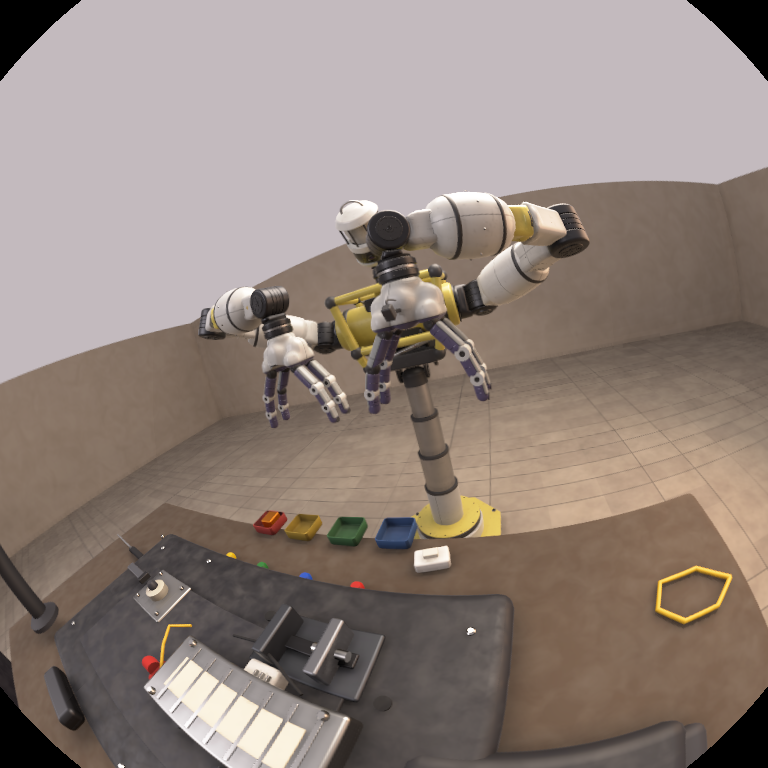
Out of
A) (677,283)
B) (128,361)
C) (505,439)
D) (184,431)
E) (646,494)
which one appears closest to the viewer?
(646,494)

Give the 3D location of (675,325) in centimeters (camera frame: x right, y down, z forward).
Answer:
(488.3, -98.0, 313.5)

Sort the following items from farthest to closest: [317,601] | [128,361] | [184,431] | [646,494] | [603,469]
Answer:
[184,431], [128,361], [603,469], [646,494], [317,601]

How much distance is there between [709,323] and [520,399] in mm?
4428

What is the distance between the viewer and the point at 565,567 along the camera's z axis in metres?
0.384

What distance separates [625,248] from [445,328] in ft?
16.100

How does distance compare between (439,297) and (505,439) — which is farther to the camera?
(505,439)

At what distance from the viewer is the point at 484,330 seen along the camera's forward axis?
4.317 meters

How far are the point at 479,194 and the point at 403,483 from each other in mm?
2057

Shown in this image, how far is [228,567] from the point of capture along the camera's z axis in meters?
0.528

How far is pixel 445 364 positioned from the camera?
468.1 centimetres

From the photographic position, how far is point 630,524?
1.283ft

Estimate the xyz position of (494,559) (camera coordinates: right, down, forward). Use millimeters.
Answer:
(213, 338, 471)

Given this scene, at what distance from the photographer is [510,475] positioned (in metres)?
1.860

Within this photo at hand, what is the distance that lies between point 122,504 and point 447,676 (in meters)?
4.897

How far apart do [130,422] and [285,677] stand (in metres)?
6.574

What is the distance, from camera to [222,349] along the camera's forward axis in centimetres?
612.2

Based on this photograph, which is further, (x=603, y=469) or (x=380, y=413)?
(x=380, y=413)

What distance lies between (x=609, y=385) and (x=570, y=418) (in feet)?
2.871

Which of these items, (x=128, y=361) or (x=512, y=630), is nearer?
(x=512, y=630)

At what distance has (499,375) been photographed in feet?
13.254

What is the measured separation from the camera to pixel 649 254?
2.993 m

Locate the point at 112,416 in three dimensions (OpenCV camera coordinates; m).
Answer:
(-5.361, 0.642, 4.044)
